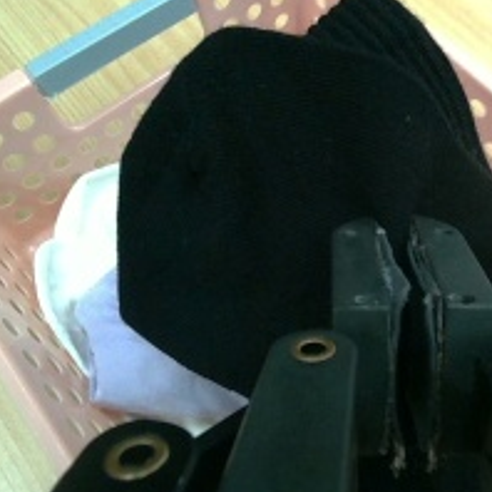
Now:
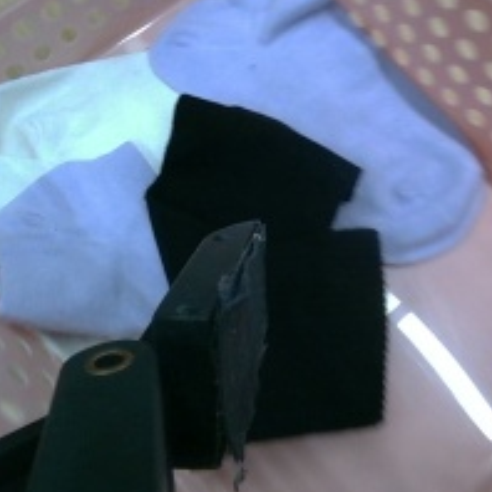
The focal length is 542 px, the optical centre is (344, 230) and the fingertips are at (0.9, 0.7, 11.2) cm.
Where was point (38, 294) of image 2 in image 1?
[128, 380]
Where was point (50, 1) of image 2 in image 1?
[140, 103]
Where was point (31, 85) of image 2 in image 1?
[112, 173]
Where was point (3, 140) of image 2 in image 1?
[87, 222]
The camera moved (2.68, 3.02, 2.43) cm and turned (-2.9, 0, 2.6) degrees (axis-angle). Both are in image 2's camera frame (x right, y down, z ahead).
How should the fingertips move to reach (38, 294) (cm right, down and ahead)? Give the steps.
Match in image 1: (128, 380)
Lens distortion: small
Without the rotation = (128, 380) rotated by (2.9, 0, -2.6) degrees = (137, 360)
Disparity in x = 137 - 38 = 99 px
Pixels from centre = 137 - 344 = -207 px
Depth = (focal length · move right - pixels from centre · move ahead) / disparity = (542 · 2.68 - (-207) · 2.43) / 99 = (1452.56 - (-503.01)) / 99 = 1955.57 / 99 = 19.8 cm
Right of the camera = (x - centre x) · depth / focal length = (38 - 344) · 19.8 / 542 = -11.2 cm
Down from the camera = (y - centre y) · depth / focal length = (294 - 230) · 19.8 / 542 = 2.3 cm
From the fingertips = (right, down, depth) - fingertips = (-11.2, 2.3, 19.8) - (0.9, 0.7, 11.2) = (-12.1, 1.6, 8.6) cm
Would closing now pinch that exact spot? no
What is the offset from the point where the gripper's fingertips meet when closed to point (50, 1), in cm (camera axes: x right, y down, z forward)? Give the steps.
Match in image 1: (140, 103)
Lens distortion: small
Without the rotation = (140, 103) rotated by (2.9, 0, -2.6) degrees = (131, 83)
Disparity in y = 83 - 1 = 82 px
Pixels from centre = 83 - 230 = -147 px
Depth = (focal length · move down - pixels from centre · move ahead) / disparity = (542 · 3.02 - (-147) · 2.43) / 82 = (1636.84 - (-357.21)) / 82 = 1994.05 / 82 = 24.3 cm
Right of the camera ≈ -13.3 cm
Down from the camera ≈ -10.4 cm
From the fingertips = (right, down, depth) - fingertips = (-13.3, -10.4, 24.3) - (0.9, 0.7, 11.2) = (-14.2, -11.1, 13.1) cm
Would closing now pinch that exact spot? no
